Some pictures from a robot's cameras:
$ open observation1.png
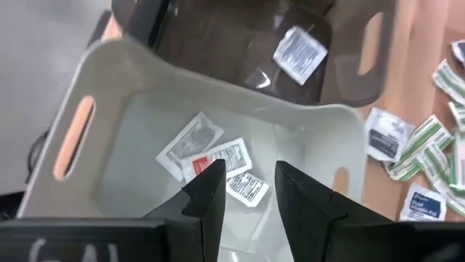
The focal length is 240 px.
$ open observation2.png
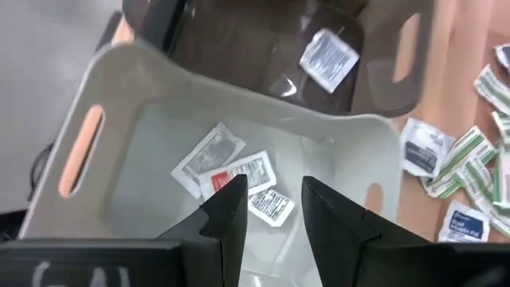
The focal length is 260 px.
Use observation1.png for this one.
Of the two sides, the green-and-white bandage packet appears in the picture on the right.
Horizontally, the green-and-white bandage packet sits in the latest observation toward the right.
